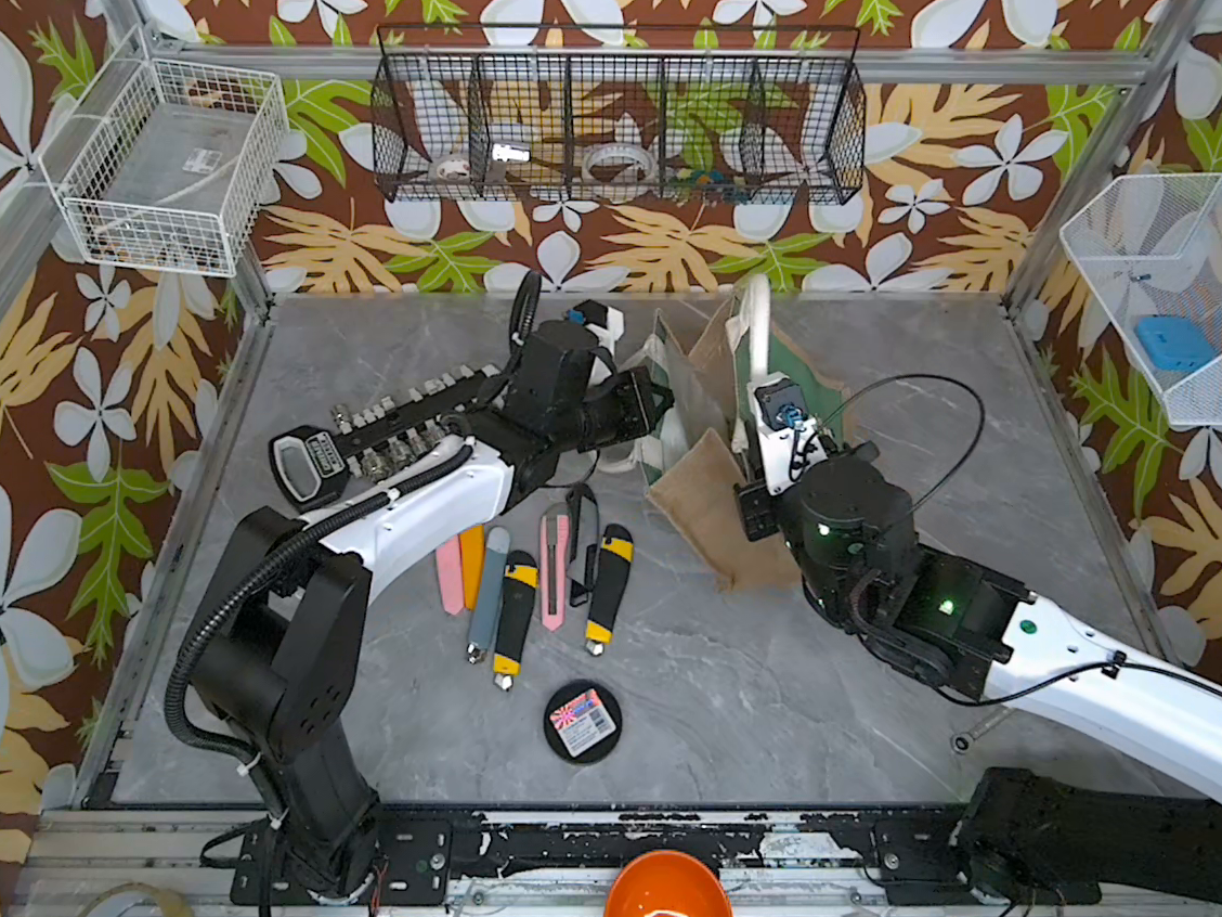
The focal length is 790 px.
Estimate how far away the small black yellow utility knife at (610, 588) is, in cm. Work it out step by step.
Opposite edges: (601, 653), (619, 524)
Actual size ≈ 14.9 cm
Apparent size = √((619 − 601)² + (653 − 524)²) = 130 px
Depth = focal length × actual size / apparent size = 790 × 14.9 / 130 = 90.5 cm
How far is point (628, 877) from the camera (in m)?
0.703
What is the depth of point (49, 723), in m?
0.786
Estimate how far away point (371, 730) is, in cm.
83.3
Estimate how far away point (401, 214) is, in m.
1.151
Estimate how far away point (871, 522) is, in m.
0.503
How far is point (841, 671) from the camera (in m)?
0.873
